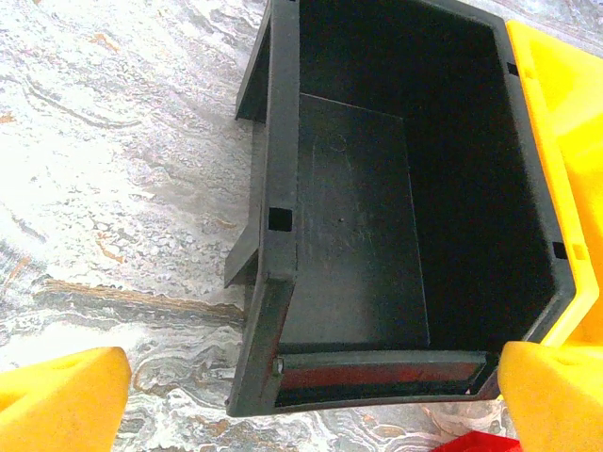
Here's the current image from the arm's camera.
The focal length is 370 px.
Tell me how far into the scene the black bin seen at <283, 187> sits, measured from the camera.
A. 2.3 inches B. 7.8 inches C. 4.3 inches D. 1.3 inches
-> C
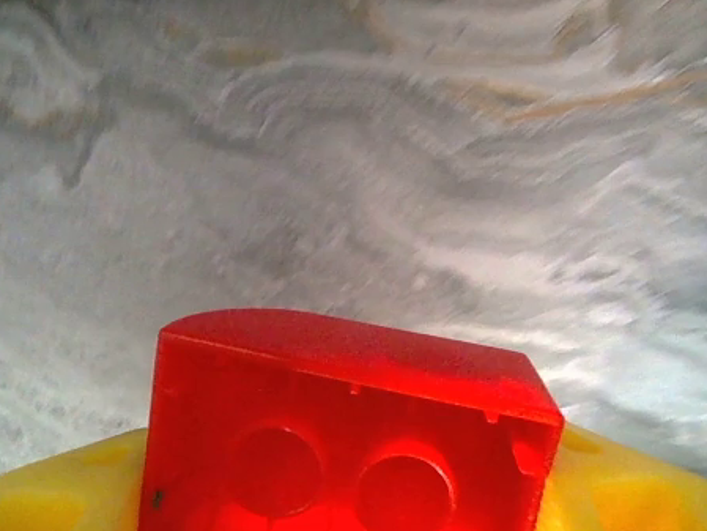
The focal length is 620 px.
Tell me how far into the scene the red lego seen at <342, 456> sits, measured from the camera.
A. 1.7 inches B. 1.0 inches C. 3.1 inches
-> C
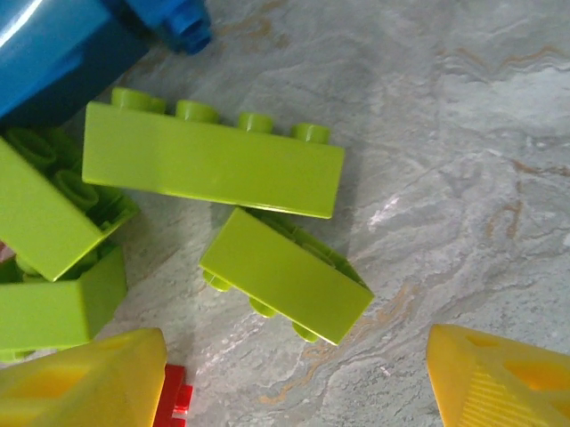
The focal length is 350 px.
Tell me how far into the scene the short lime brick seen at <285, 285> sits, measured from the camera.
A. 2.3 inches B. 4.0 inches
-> B
